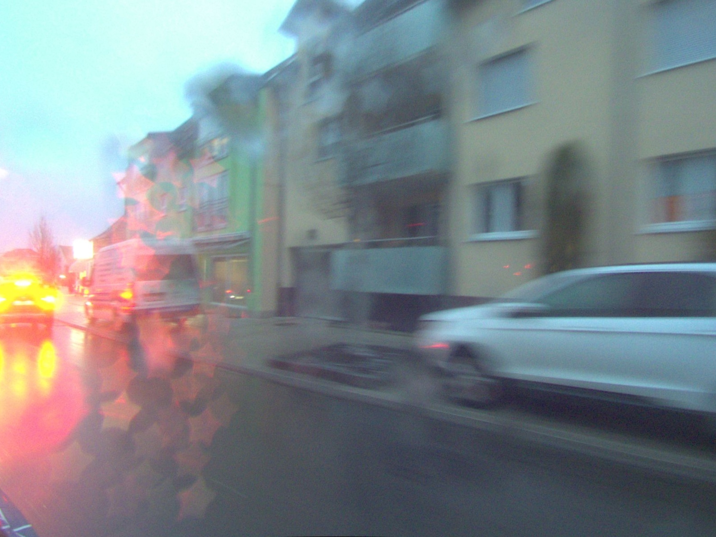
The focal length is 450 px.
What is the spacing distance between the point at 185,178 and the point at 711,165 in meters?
18.8

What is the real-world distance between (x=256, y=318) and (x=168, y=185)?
10.7 m

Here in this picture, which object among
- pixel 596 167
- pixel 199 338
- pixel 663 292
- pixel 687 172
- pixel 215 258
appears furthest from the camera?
pixel 215 258

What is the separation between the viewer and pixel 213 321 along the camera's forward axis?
49.2 ft

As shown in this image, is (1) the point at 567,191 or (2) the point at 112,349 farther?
(2) the point at 112,349

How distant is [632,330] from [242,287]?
13.5 metres

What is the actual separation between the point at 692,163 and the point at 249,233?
40.4ft

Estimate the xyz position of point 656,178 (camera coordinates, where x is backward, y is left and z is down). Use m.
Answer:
(-8.16, -5.29, -1.56)

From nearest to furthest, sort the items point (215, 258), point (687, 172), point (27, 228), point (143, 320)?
point (687, 172) < point (143, 320) < point (215, 258) < point (27, 228)

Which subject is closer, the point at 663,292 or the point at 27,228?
the point at 663,292

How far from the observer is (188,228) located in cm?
1992

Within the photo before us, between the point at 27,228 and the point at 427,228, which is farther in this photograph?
the point at 27,228

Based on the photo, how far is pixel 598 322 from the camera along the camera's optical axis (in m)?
4.43

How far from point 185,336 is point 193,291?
1364 millimetres

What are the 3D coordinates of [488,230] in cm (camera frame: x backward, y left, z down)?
(-1041, -298, -86)

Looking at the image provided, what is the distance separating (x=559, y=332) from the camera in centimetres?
467

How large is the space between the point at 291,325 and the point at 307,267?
11.0 ft

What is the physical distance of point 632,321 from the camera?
4.24 meters

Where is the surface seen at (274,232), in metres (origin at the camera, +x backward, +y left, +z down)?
(-15.62, 2.95, -1.25)

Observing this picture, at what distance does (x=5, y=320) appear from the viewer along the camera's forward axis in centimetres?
1247

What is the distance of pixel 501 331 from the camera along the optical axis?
5.11 meters

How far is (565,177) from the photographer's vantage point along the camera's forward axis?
27.3ft

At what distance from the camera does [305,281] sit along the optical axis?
50.0 feet
